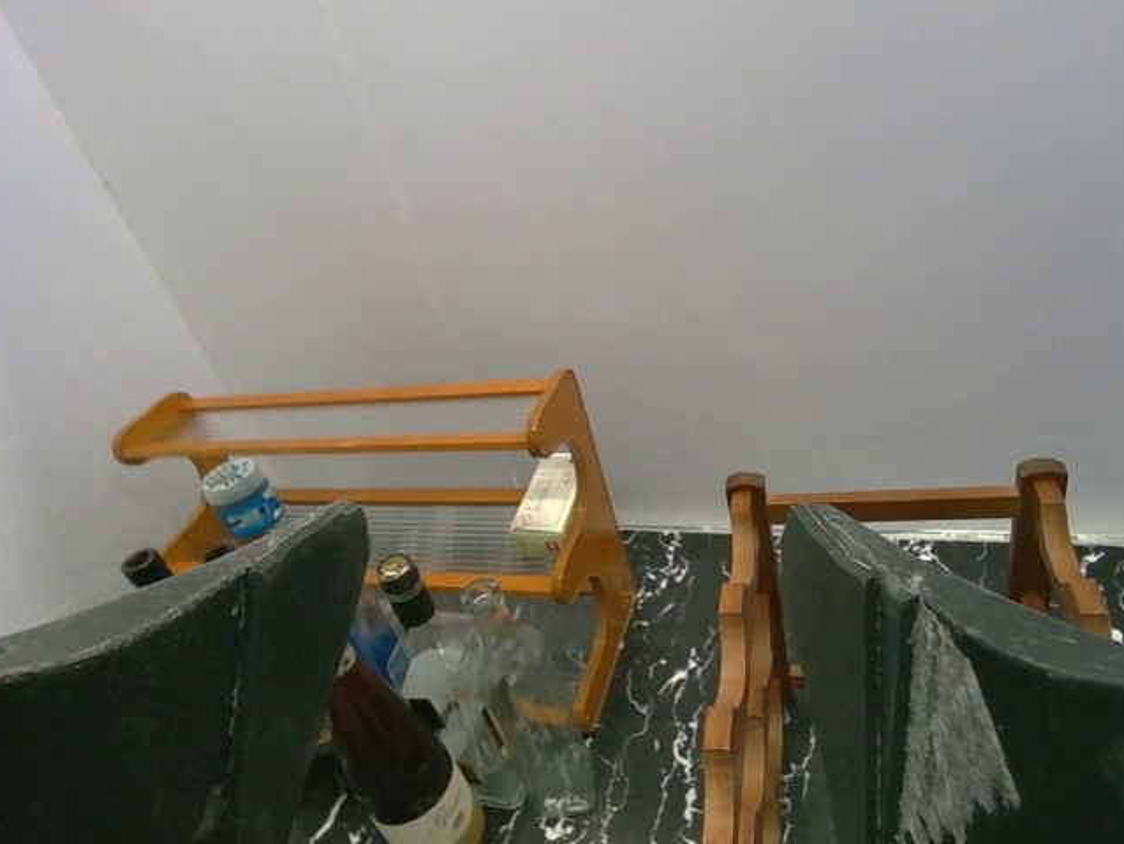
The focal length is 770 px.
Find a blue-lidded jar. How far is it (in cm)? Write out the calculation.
Position in the image: (238, 492)
Endpoints: (220, 515), (266, 480)
Apparent size = √((266 − 220)² + (515 − 480)²) = 58 px
Real size ≈ 6.1 cm
Depth = focal length × real size / apparent size = 770 × 6.1 / 58 = 81.0 cm
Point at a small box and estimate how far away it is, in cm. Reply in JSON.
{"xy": [539, 525], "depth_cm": 70.8}
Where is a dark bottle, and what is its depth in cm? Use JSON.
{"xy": [404, 772], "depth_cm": 56.8}
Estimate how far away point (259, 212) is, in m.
0.886
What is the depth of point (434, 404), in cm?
73.9
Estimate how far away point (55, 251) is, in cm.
85.2
